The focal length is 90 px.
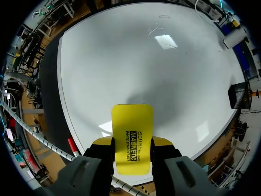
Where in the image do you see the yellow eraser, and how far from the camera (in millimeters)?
(132, 122), 91 millimeters

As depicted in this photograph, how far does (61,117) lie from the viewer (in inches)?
6.49

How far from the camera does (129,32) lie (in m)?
0.172

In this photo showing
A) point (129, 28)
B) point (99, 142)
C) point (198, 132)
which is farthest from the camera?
point (129, 28)

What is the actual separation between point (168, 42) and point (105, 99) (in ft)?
0.663

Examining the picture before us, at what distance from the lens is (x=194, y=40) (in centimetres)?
16.5

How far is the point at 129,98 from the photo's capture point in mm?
161

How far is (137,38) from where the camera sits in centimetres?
16.9

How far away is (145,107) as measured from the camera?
0.308 ft

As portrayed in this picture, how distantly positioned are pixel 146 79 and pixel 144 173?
160mm

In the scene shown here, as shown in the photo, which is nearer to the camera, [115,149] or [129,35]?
[115,149]

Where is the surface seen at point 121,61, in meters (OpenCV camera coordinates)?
(-0.022, -0.080, 0.166)

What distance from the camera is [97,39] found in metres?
0.174

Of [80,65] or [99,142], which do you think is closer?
[99,142]

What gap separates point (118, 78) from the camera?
0.538 ft

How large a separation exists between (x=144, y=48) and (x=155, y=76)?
0.231ft

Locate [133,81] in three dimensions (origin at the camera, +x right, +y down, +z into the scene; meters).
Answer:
(0.001, -0.036, 0.163)

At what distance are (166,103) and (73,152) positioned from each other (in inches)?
10.13
